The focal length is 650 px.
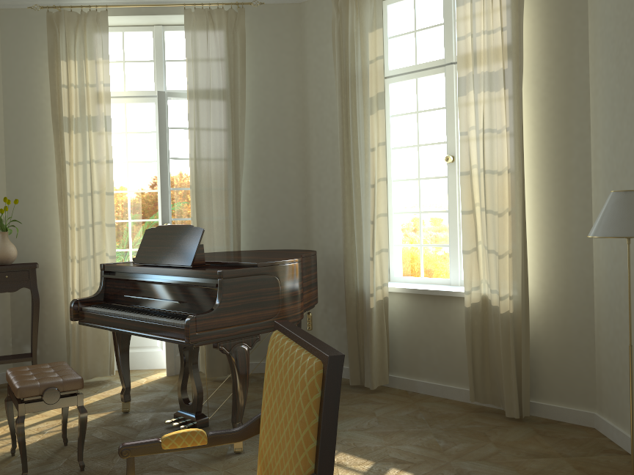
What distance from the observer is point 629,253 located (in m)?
3.21

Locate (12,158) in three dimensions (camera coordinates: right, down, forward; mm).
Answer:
(-2850, -738, 6109)

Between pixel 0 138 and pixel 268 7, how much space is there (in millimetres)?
2785

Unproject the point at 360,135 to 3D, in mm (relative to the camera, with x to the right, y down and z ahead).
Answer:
(369, -858, 5480)

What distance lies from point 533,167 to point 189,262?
2474 mm

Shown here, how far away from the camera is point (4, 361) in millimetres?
5714

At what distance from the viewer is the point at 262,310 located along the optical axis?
4.15 m

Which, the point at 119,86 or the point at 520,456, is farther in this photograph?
the point at 119,86

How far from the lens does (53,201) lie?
6128 millimetres

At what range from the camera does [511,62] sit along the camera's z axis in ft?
14.7

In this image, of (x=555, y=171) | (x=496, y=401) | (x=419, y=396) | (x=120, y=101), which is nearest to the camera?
(x=555, y=171)

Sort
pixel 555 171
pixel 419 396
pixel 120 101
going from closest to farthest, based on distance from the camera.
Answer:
pixel 555 171
pixel 419 396
pixel 120 101

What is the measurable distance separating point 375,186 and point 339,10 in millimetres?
1573

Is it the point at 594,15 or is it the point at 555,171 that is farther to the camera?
the point at 555,171

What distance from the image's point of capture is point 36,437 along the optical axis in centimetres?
453

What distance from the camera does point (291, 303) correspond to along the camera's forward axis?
438cm

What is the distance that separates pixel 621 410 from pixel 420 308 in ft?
5.67

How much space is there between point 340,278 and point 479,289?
1501mm

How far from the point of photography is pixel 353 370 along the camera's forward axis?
5.54m

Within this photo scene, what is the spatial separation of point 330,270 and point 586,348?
93.6 inches

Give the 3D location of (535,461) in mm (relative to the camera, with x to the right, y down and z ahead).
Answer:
(1275, 1308, 3803)

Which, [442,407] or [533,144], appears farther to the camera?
[442,407]

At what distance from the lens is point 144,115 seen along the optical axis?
6433mm
